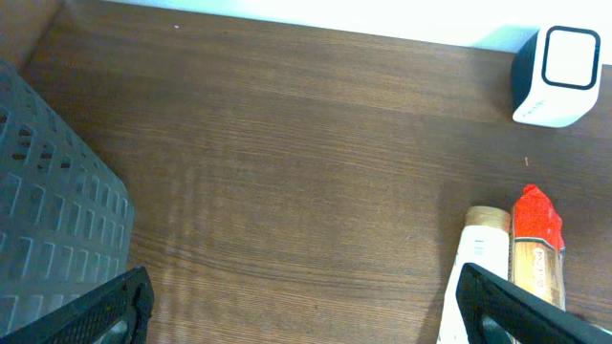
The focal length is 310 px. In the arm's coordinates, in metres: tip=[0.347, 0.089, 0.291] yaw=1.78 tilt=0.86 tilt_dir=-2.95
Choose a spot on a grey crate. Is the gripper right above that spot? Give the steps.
Grey crate: pixel (67, 208)
Spot straight below the gripper: (301, 298)
Gap right in the image ≈ -0.202 m
Gap up in the image ≈ 0.068 m
Image right, in the arm's axes = (cos(yaw), sin(yaw)) = (cos(1.78), sin(1.78)) = (-0.208, 0.978)
Image up, in the arm's axes = (-sin(yaw), cos(yaw)) = (-0.978, -0.208)
Move = gap right × image right + gap up × image up = -0.202 × (-0.208, 0.978) + 0.068 × (-0.978, -0.208) = (-0.024, -0.212) m
Goal = tip + move = (0.347, 0.089) + (-0.024, -0.212) = (0.323, -0.123) m
Distance to move = √((-0.024)² + (-0.212)²) = 0.213 m
Lined up (within 0.02 m)? 0.213 ≥ 0.02, so no
